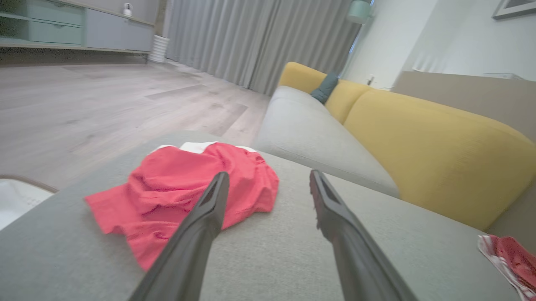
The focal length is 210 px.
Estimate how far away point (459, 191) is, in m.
0.661
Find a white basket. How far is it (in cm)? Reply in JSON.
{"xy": [157, 55], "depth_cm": 295.1}
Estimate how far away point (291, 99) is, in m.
1.702
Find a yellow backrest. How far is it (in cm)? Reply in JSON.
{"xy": [457, 158], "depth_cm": 64.6}
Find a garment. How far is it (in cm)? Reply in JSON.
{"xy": [140, 209], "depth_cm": 23.0}
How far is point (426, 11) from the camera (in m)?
1.600
